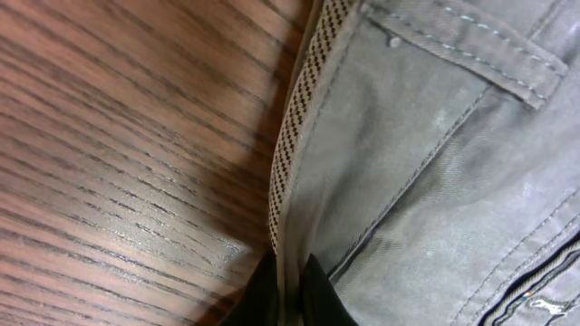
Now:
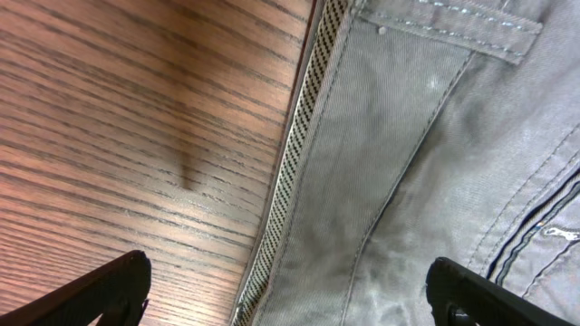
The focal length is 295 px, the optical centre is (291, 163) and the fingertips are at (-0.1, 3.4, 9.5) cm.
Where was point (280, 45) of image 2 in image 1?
[261, 49]
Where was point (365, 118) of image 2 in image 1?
[351, 150]
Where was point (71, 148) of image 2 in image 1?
out of view
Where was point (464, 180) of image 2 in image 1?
[451, 233]
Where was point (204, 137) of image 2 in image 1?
[147, 151]
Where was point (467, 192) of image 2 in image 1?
[453, 249]
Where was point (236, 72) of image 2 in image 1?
[201, 75]
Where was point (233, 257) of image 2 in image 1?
[166, 308]
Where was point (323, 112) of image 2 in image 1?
[308, 143]
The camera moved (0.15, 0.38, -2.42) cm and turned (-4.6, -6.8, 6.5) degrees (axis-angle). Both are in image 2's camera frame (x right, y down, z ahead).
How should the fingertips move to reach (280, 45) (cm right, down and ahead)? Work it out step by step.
In image 1: (261, 49)
Lens distortion: small
Corrected for the turn = (261, 49) rotated by (4.6, 6.8, -6.5) degrees = (281, 24)
Shift in y = 24 - 45 = -21 px
Pixels from centre = 24 - 163 = -139 px
Depth = (focal length * move down - pixels from centre * move ahead) / shift = (295 * 0.38 - (-139) * (-2.42)) / (-21) = (112.1 - 336.38) / (-21) = -224.28 / (-21) = 10.7 cm
Right of the camera = (x - centre x) * depth / focal length = (280 - 291) * 10.7 / 295 = -0.4 cm
Down from the camera = (y - centre y) * depth / focal length = (45 - 163) * 10.7 / 295 = -4.3 cm
From the fingertips = (right, down, depth) - fingertips = (-0.4, -4.3, 10.7) - (-0.1, 3.4, 9.5) = (-0.3, -7.7, 1.2) cm
Would the fingertips close on that exact spot? no
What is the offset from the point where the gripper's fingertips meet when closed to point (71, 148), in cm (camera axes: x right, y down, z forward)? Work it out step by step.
In image 1: out of view, so can't triangulate
Estimated depth ≈ 11.1 cm
Right of the camera = (x - centre x) * depth / focal length = (71 - 291) * 11.1 / 295 = -8.3 cm
Down from the camera = (y - centre y) * depth / focal length = (148 - 163) * 11.1 / 295 = -0.6 cm
From the fingertips = (right, down, depth) - fingertips = (-8.3, -0.6, 11.1) - (-0.1, 3.4, 9.5) = (-8.2, -4.0, 1.6) cm
Would the fingertips close on that exact spot? no
